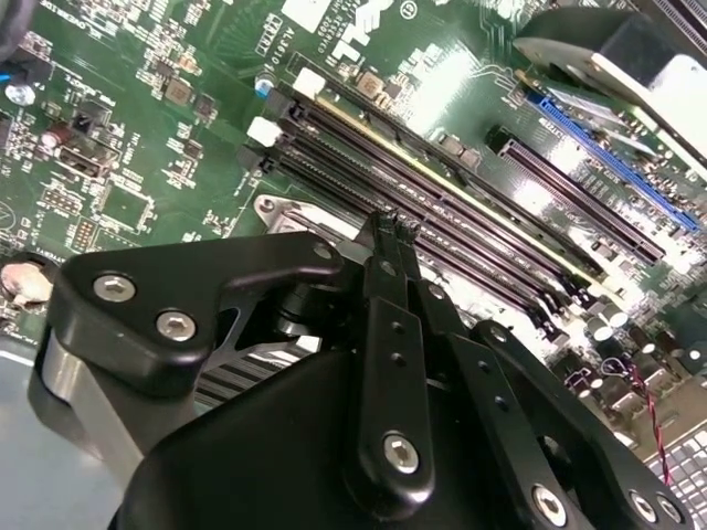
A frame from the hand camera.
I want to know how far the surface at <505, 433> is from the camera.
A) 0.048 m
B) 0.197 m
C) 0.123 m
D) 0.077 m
D
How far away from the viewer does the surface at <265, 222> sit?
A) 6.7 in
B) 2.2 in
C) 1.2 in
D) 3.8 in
A
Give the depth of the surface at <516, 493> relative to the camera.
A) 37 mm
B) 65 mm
B
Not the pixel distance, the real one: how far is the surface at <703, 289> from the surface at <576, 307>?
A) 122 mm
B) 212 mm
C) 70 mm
C
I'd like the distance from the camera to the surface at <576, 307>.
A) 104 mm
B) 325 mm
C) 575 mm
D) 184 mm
D
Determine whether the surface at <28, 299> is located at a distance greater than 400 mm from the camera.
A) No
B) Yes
A
